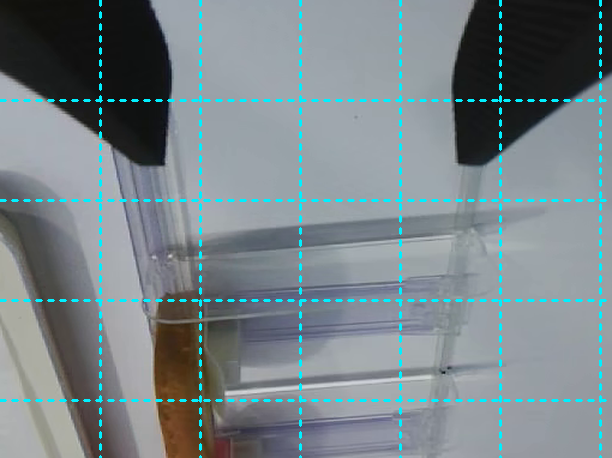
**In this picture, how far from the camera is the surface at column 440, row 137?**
30.0 centimetres

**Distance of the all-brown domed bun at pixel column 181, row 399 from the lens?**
25.4 centimetres

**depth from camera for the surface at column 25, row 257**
30.7 centimetres

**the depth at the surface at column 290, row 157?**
29.8 centimetres

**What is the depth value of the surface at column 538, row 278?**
35.2 centimetres

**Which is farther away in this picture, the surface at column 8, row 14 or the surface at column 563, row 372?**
the surface at column 563, row 372

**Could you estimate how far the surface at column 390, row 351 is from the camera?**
37.2 centimetres

